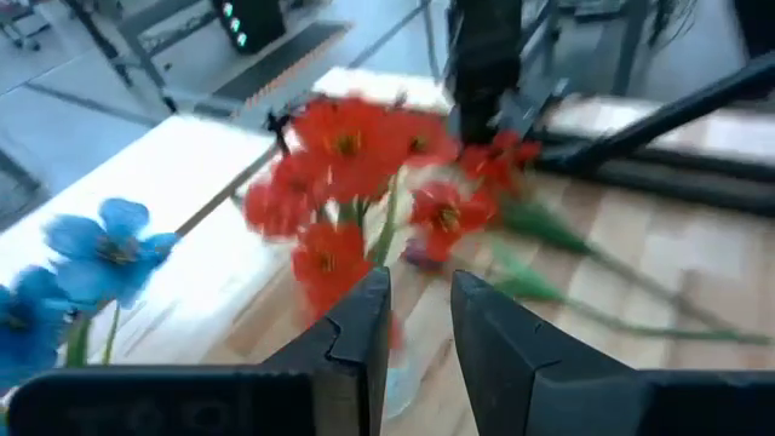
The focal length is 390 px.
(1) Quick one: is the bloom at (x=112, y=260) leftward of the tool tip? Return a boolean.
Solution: True
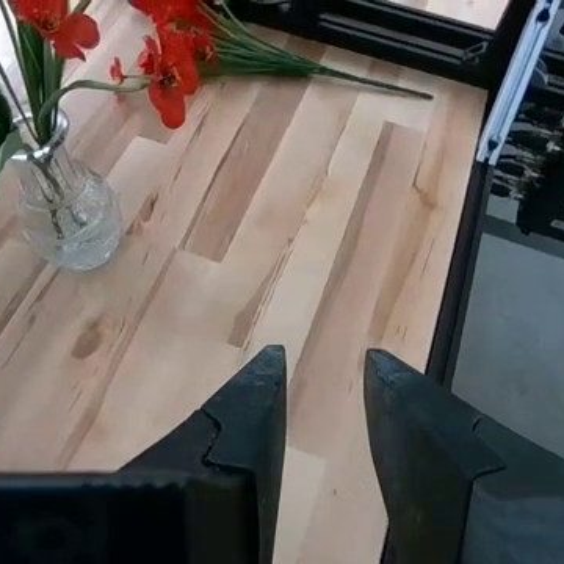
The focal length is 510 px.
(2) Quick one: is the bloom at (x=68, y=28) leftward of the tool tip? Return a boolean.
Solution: True
